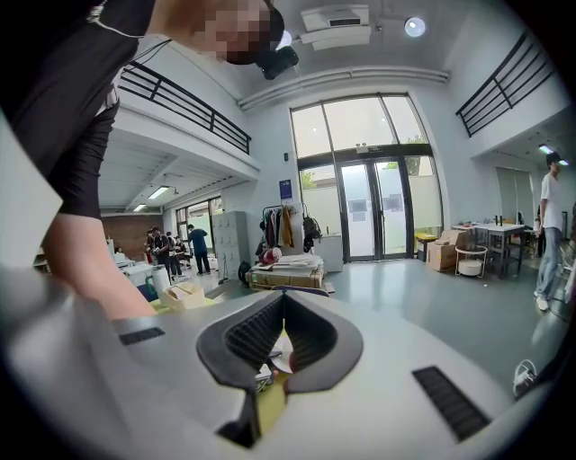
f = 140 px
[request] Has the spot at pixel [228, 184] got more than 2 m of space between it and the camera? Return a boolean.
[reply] True
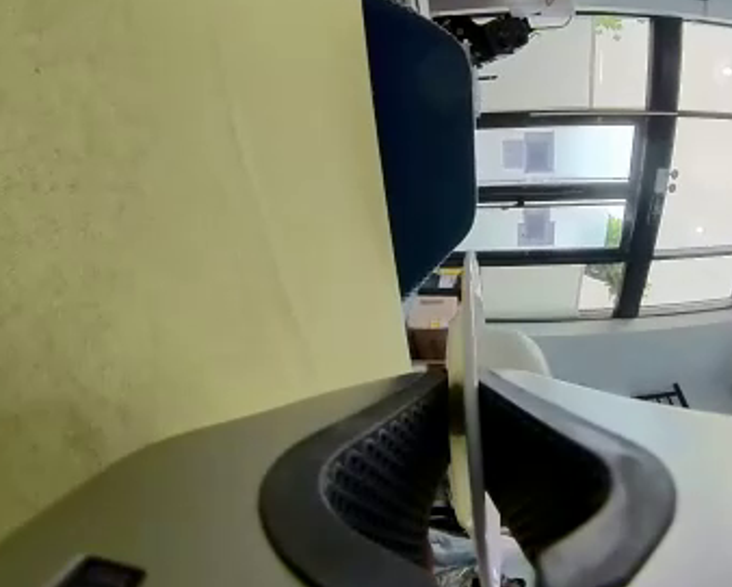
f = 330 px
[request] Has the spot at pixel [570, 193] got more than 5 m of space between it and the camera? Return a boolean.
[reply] False
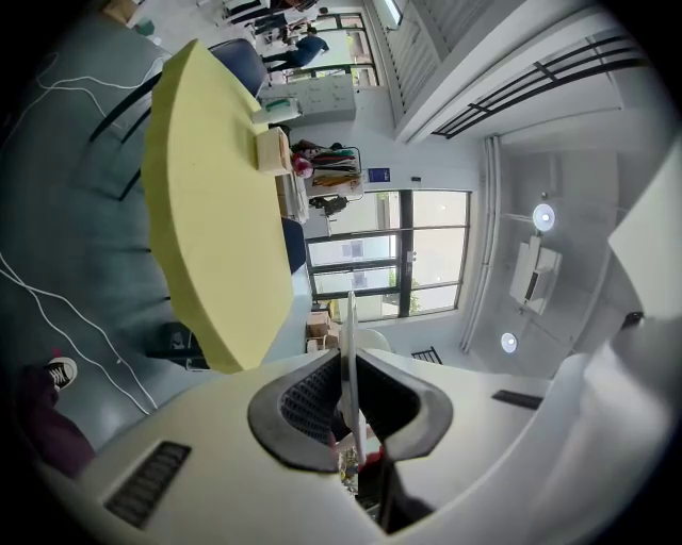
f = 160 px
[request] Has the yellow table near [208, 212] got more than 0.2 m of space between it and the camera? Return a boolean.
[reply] True
